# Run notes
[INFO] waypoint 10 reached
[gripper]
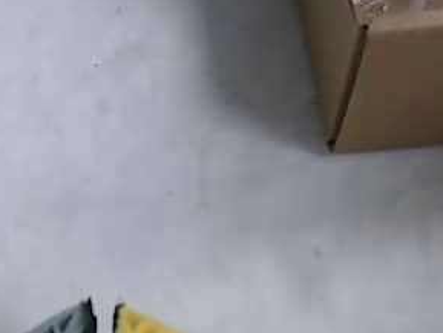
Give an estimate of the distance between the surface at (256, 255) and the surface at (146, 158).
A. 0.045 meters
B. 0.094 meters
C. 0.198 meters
A
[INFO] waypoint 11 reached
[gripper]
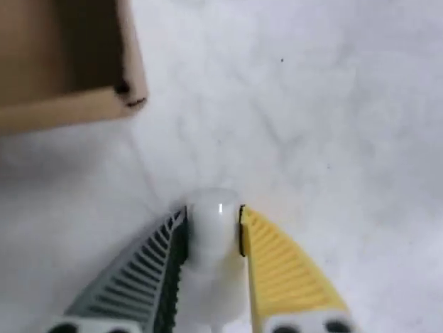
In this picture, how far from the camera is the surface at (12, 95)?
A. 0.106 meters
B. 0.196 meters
A
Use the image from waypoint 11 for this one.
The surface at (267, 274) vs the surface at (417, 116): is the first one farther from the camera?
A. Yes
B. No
B
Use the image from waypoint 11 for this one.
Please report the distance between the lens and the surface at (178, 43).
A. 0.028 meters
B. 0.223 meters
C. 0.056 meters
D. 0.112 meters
D
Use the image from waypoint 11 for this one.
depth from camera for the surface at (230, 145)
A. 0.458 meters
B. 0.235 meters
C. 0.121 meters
C
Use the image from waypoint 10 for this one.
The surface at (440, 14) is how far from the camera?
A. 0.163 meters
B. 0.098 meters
A
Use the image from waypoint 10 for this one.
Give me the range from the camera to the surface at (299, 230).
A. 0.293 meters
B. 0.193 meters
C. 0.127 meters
B
